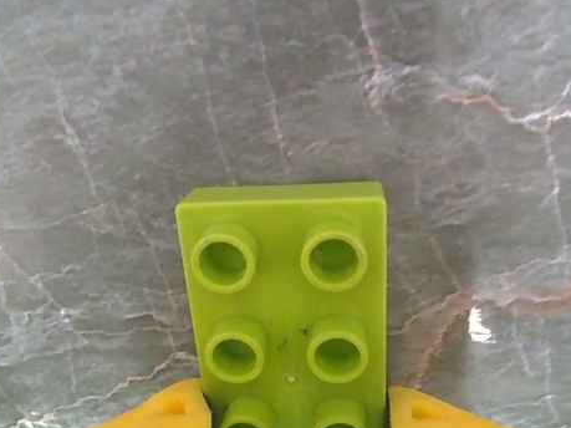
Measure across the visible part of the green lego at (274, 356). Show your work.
Actual size ≈ 2.9 cm
Opposite edges: (201, 359), (385, 352)
Size in the image = √((385 − 201)² + (359 − 352)²) = 184 px
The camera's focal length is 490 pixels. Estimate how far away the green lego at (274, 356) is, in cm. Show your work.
Distance from the camera = focal length × actual size ÷ size in the image = 490 × 2.9 ÷ 184 = 7.7 cm
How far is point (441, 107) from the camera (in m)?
0.076
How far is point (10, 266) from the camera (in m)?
0.089
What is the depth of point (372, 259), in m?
0.073
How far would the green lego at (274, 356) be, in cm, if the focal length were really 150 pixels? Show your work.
Distance from the camera = focal length × actual size ÷ size in the image = 150 × 2.9 ÷ 184 = 2.4 cm
